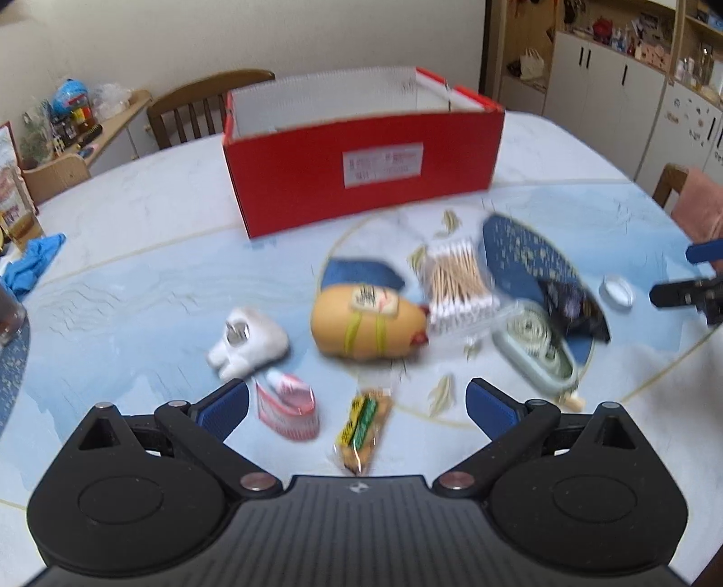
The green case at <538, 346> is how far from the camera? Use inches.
8.6

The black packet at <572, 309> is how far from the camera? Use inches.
8.5

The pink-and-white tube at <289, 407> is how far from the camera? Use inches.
7.9

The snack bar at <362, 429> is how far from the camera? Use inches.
7.4

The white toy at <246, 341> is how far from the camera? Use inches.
8.7

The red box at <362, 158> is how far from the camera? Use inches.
11.5

